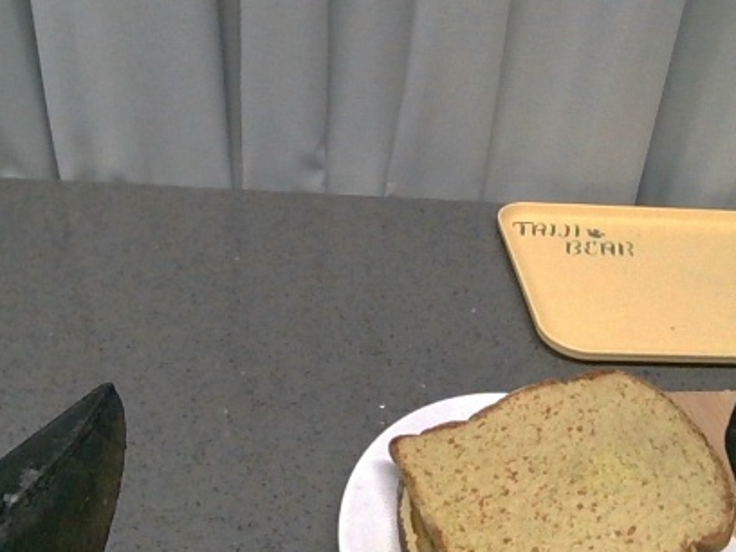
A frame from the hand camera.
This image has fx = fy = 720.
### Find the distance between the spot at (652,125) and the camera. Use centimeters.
68.6 centimeters

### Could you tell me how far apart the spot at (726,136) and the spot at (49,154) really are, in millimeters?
671 millimeters

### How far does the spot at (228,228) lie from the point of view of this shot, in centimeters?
66.8 centimeters

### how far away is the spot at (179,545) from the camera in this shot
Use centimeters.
37.1 centimeters

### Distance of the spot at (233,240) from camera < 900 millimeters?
Yes

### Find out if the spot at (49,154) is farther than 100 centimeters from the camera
No

